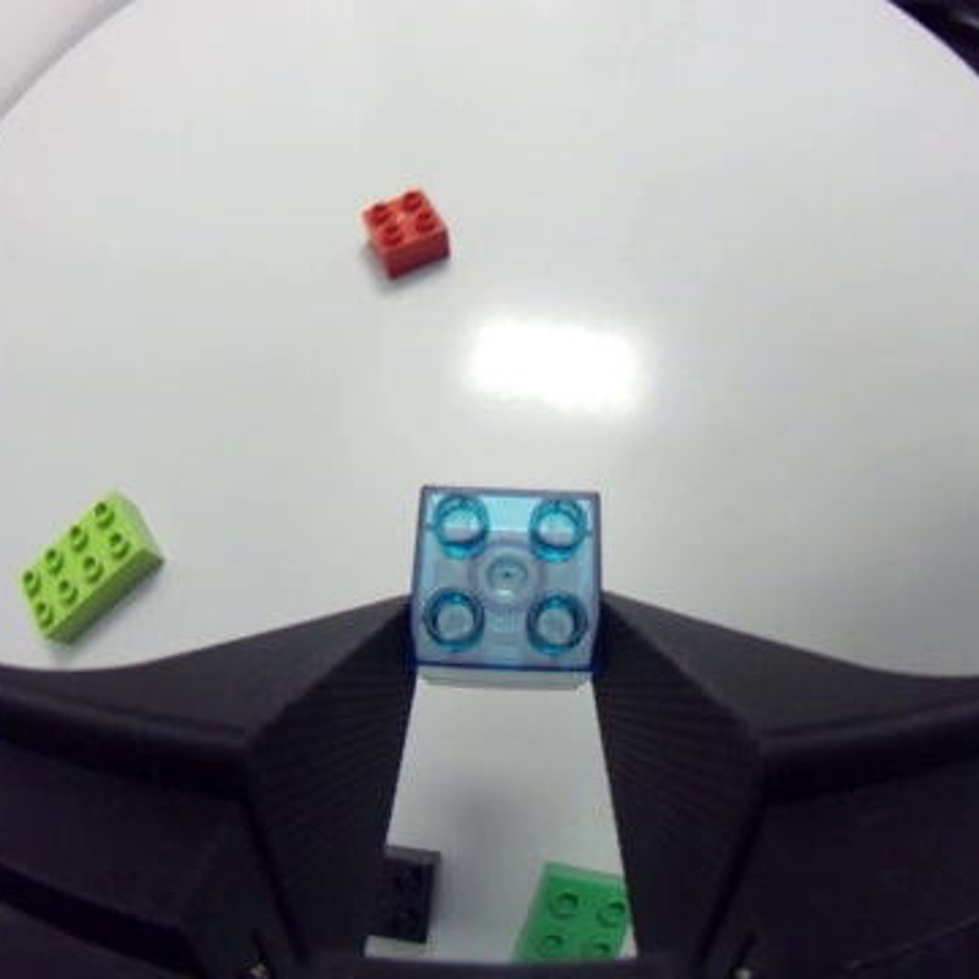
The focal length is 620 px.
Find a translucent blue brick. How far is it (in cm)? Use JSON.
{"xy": [507, 558], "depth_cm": 10.0}
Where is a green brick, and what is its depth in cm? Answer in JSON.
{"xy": [101, 556], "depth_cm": 20.5}
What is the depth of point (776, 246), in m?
0.286
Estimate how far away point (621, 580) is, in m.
0.220
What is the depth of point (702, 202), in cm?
29.7
